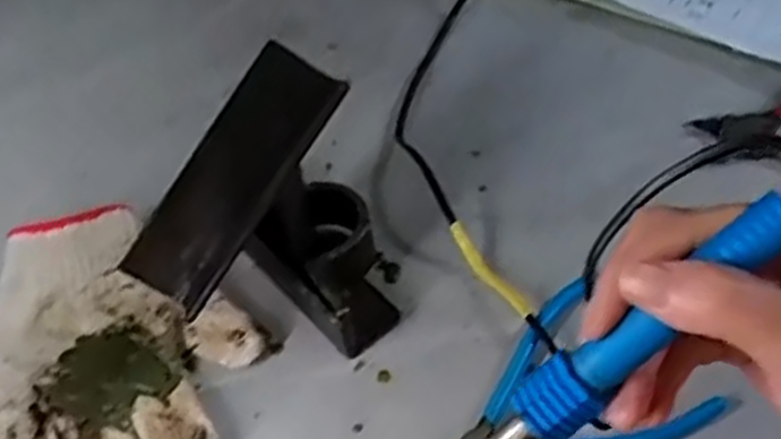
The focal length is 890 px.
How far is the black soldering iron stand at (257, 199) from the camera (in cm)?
44.5
